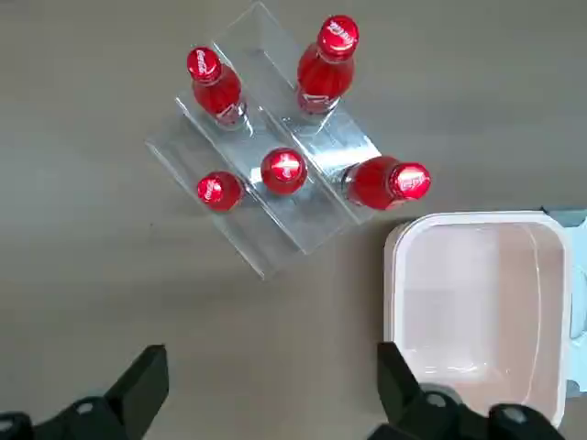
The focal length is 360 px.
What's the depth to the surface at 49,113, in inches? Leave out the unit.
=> 22.3
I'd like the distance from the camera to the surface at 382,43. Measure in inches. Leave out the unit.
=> 22.5
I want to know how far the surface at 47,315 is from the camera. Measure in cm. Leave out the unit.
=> 59.3
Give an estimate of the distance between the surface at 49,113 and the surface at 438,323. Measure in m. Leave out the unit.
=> 0.735
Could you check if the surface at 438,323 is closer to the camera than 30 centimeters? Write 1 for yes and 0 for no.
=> 0
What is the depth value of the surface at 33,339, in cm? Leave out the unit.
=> 59.5
